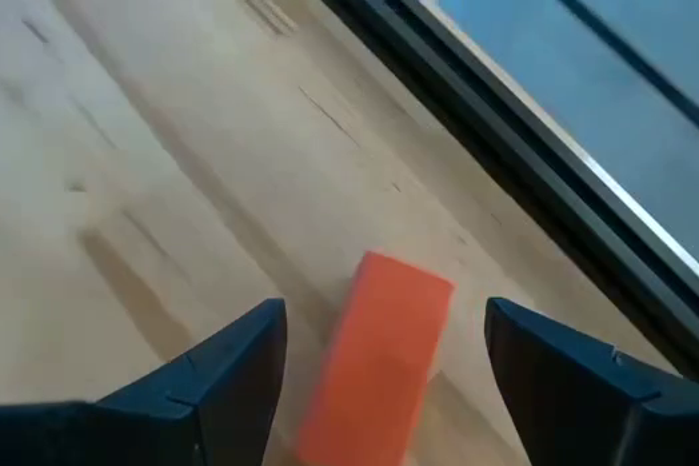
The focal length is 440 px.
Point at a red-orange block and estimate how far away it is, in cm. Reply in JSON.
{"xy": [382, 354], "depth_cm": 12.0}
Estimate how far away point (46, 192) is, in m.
0.153
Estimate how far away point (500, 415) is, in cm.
14.9
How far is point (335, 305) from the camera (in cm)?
15.4
